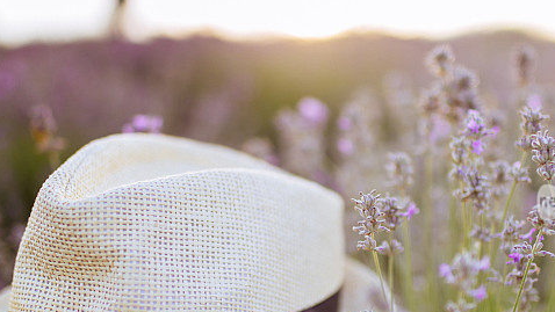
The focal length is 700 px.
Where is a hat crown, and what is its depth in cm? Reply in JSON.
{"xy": [173, 242], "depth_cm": 38.8}
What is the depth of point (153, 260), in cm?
38.2
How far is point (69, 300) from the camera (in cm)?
38.4
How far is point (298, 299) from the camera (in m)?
0.43
